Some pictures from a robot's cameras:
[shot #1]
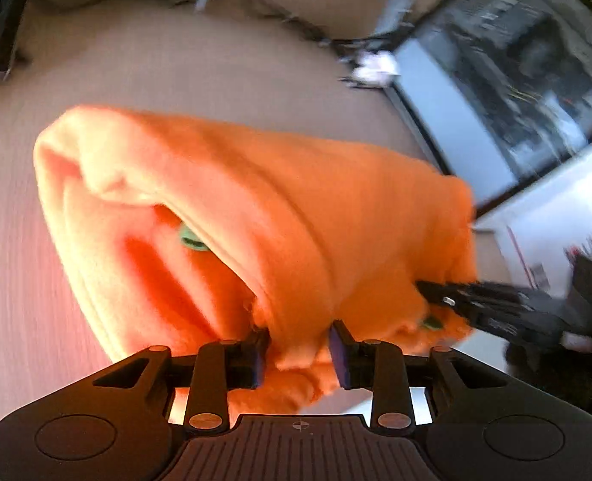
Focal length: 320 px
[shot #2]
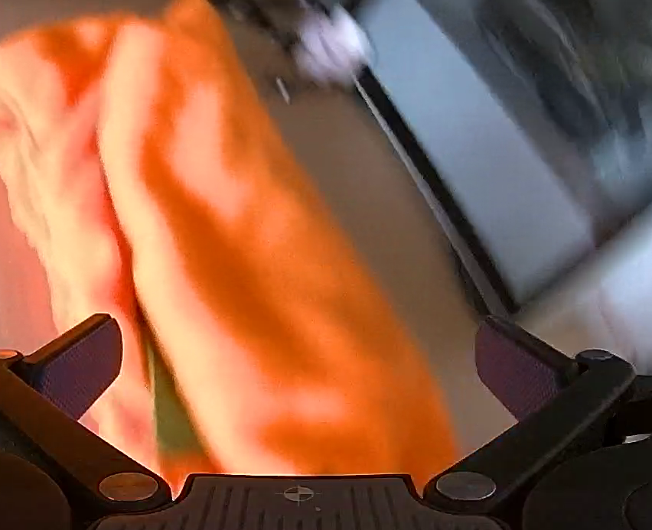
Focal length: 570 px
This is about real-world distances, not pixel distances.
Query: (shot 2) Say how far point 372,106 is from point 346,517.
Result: 16 inches
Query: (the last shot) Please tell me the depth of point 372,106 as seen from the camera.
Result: 17 inches
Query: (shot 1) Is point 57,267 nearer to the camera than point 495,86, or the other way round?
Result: point 57,267
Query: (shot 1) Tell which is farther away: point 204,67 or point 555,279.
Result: point 555,279
